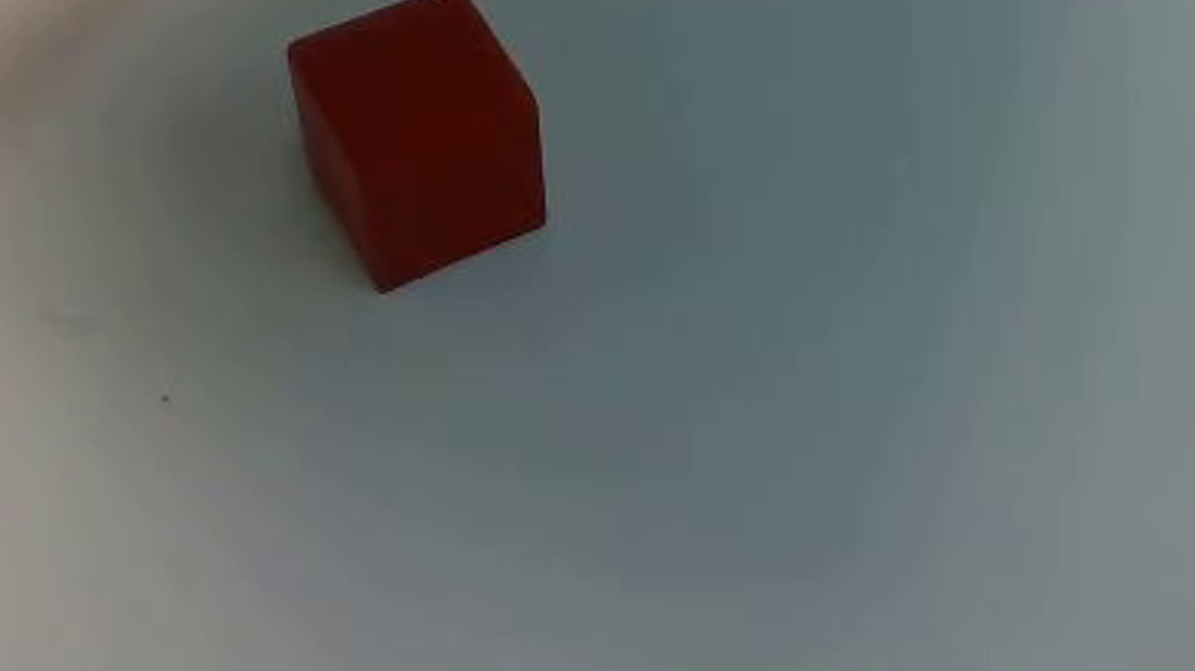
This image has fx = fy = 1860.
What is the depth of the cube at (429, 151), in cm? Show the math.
Actual size ~ 6.9 cm
Edge pixels: (373, 14), (472, 255)
Size in the image = sqrt((472 - 373)**2 + (255 - 14)**2) = 261 px
Depth = focal length * actual size / size in the image = 1860 * 6.9 / 261 = 49.2 cm
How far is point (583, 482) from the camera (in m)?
0.452
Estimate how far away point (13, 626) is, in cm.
42.6
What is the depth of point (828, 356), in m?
0.477
